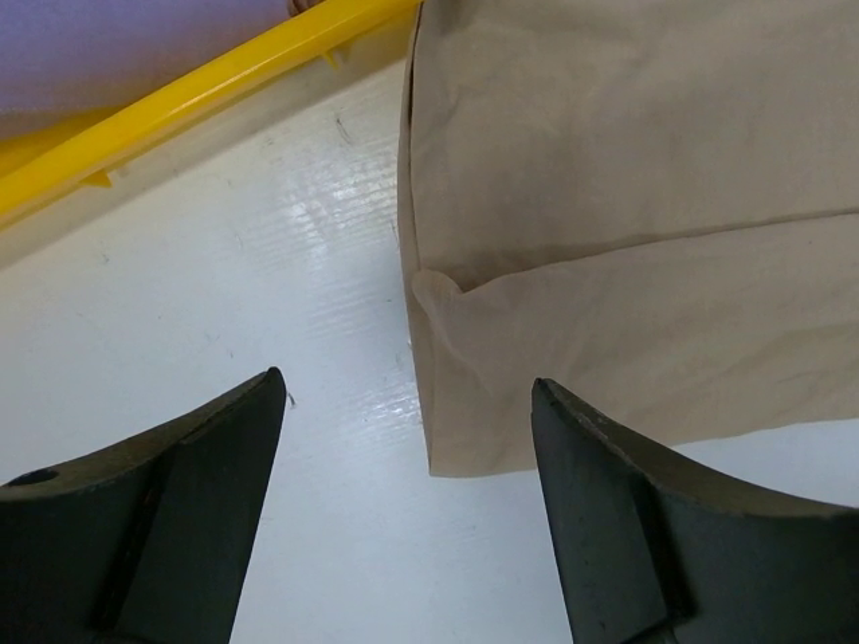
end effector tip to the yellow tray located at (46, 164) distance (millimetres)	172
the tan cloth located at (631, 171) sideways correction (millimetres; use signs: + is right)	+103
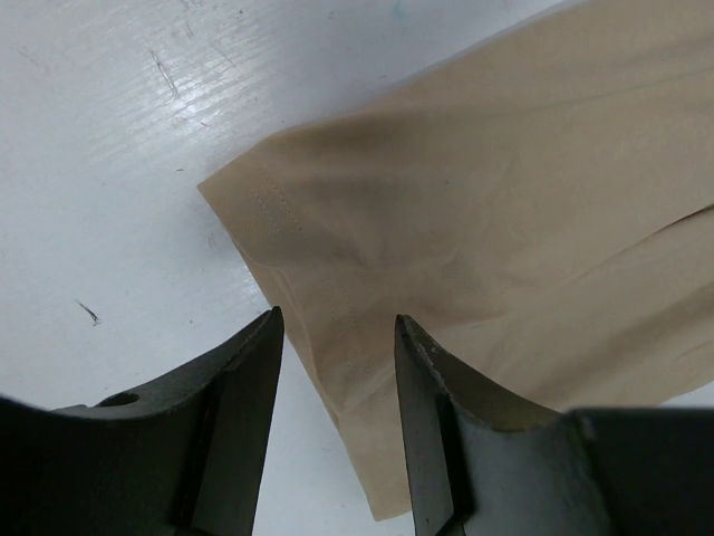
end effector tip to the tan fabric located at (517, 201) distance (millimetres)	101
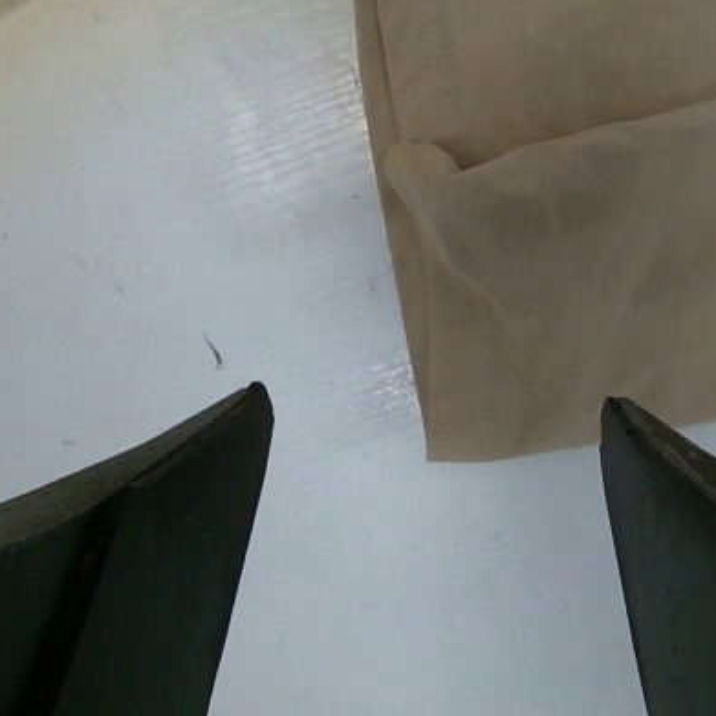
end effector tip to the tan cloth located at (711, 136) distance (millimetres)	144
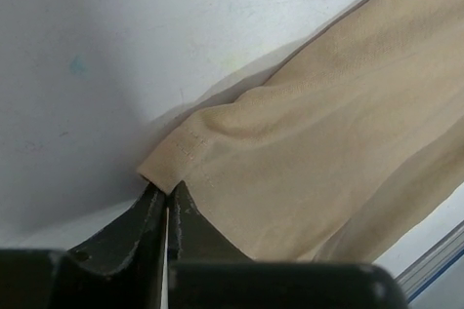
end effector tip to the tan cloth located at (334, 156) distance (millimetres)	94
